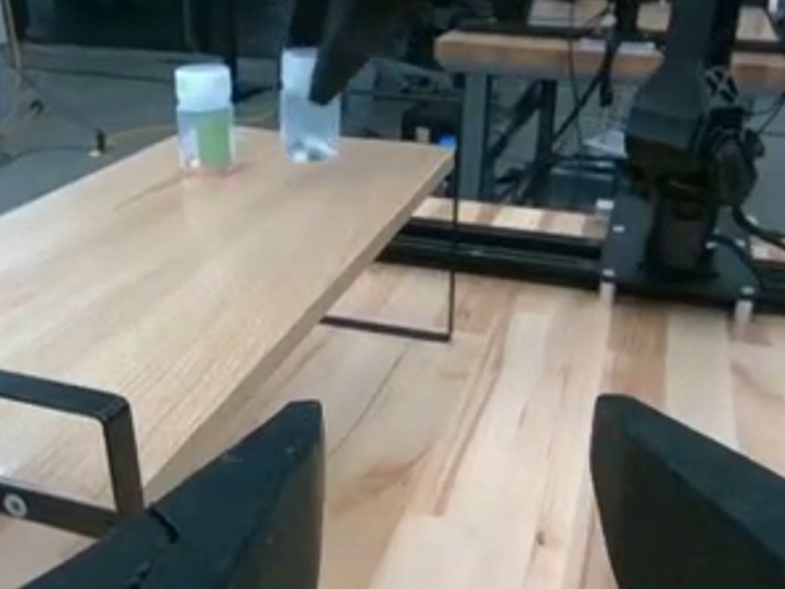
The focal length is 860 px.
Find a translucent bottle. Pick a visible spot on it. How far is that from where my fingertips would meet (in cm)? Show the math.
Where the fingertips would meet: pixel (458, 439), depth: about 11.0 cm
Translucent bottle: pixel (307, 120), depth: about 49.4 cm
Forward = object depth - fingertip depth = 49.4 - 11.0 = 38.4 cm
Right of the fingertips: about -5.1 cm
Down from the fingertips: about -11.7 cm
Total distance = sqrt(forward^2 + right^2 + down^2) = sqrt(38.4^2 + (-5.1)^2 + (-11.7)^2) = 40.5 cm
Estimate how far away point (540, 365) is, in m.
0.61
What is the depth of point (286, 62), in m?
0.49
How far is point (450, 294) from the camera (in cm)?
70.0
